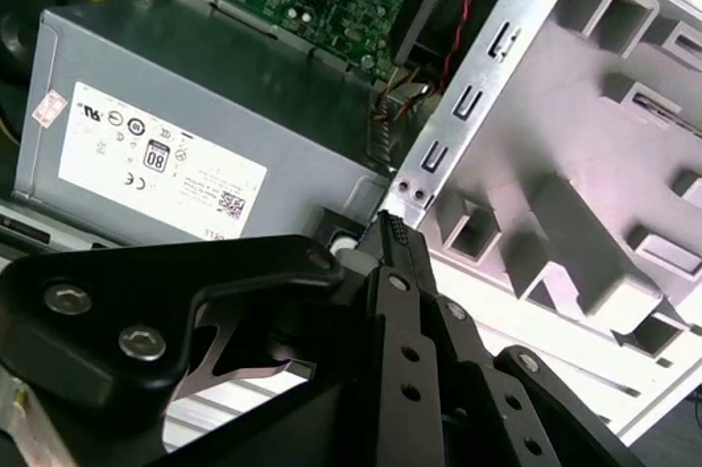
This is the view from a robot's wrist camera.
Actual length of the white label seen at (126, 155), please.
about 3.0in
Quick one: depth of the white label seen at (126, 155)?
about 8.2in
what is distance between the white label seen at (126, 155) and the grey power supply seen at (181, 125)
about 1.1in
